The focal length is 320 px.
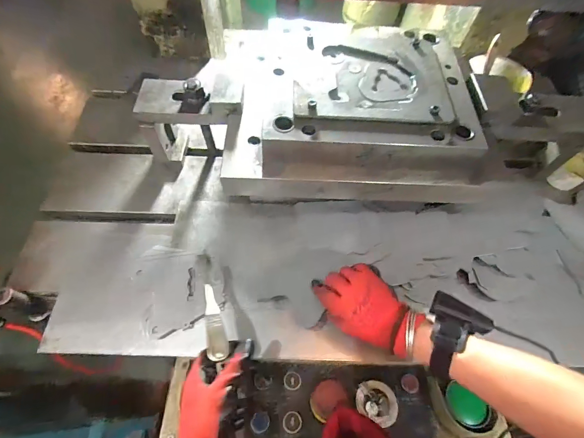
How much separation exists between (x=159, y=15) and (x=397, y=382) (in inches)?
34.35

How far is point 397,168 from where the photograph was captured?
486mm

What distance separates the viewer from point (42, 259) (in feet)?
1.790

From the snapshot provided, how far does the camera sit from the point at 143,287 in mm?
526

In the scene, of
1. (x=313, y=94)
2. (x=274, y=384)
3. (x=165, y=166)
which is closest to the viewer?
(x=313, y=94)

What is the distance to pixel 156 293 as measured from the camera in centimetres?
52.1

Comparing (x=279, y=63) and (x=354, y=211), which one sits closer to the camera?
(x=279, y=63)

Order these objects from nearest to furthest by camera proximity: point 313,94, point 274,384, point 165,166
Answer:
point 313,94 < point 274,384 < point 165,166

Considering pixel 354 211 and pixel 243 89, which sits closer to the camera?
pixel 243 89

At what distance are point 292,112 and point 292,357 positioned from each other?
1.186 feet

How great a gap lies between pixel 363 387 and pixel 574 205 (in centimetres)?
54.6

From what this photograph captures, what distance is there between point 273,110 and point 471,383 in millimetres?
415

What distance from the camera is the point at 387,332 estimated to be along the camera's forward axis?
1.305 feet

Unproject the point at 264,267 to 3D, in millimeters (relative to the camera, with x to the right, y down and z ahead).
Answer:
(-47, 82, 546)

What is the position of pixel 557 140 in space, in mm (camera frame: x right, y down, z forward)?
(500, -149, 611)

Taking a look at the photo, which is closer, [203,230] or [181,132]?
[203,230]

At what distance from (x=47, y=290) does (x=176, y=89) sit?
0.392 metres

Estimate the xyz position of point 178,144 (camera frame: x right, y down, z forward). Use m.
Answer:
(-0.229, -0.150, 0.653)

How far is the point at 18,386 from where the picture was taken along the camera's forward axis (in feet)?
4.298

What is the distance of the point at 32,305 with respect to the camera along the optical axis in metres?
0.519

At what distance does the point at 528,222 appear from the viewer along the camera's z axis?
0.617 meters

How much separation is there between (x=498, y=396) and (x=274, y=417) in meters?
0.329

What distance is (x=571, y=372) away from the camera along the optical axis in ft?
1.002
